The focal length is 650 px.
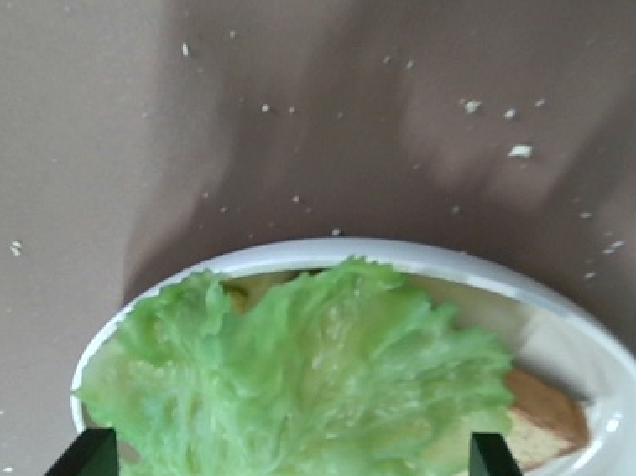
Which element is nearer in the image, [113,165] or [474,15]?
[474,15]

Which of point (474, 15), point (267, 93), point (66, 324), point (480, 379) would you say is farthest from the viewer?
point (66, 324)

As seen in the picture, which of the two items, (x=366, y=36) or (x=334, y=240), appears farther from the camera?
(x=334, y=240)

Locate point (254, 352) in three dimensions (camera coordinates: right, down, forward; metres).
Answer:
(-0.016, 0.029, 0.167)

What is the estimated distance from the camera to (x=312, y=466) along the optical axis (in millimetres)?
180

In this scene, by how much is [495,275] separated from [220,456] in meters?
0.09

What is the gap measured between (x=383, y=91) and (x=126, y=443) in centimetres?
12.4

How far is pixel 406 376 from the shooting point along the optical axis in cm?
17.9

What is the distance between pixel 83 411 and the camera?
227mm

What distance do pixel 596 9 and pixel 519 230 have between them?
0.07 meters

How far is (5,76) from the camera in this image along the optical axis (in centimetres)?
17.0

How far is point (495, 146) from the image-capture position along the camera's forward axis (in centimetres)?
16.7

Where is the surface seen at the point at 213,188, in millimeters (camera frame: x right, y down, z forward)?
(-30, -14, 188)

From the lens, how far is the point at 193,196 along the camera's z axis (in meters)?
0.19

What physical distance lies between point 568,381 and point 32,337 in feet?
0.64

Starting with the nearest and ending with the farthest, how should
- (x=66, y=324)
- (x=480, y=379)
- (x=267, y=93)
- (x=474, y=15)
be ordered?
(x=474, y=15), (x=267, y=93), (x=480, y=379), (x=66, y=324)

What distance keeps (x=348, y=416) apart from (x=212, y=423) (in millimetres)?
36

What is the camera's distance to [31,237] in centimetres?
21.1

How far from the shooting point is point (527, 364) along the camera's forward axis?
21.4 centimetres

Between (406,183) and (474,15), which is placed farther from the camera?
(406,183)

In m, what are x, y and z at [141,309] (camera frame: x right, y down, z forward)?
(-0.048, 0.019, 0.181)

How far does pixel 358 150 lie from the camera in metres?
0.17

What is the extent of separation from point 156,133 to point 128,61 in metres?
0.02
